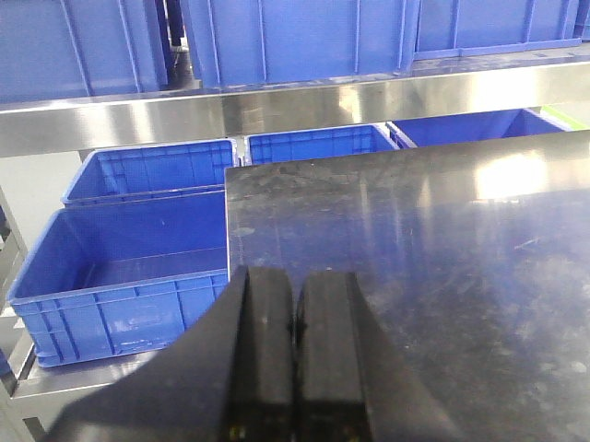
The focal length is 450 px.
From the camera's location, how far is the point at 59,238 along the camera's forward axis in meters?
1.029

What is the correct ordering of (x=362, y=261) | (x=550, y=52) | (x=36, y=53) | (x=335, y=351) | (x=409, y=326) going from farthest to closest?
(x=550, y=52)
(x=36, y=53)
(x=362, y=261)
(x=409, y=326)
(x=335, y=351)

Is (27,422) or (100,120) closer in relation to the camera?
(100,120)

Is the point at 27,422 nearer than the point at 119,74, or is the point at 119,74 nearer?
the point at 119,74

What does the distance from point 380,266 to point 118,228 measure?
0.890 m

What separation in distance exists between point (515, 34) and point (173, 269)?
2.962ft

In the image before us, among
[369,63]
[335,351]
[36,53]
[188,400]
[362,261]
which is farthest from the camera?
[369,63]

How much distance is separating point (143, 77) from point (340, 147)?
816mm

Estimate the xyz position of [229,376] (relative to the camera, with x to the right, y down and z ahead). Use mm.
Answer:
(-9, 27, 71)

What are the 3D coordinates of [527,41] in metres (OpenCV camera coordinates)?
(0.416, -0.274, 0.784)

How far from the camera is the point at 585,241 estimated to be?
44.8 cm

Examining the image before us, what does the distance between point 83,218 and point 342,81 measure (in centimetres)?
79.2

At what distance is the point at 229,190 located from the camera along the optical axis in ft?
1.852

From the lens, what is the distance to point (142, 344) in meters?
0.906

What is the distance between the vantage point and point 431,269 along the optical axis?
0.425 meters

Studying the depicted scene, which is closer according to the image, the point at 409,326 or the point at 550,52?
the point at 409,326

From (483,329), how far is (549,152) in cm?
37.7

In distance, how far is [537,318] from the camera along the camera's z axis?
366mm

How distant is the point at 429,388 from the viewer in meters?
0.315

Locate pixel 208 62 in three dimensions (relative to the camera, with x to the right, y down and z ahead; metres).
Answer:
(-0.105, -0.193, 0.630)

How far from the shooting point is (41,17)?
56.7 centimetres

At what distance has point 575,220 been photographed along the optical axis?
1.581ft

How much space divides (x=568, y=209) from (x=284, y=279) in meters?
0.496
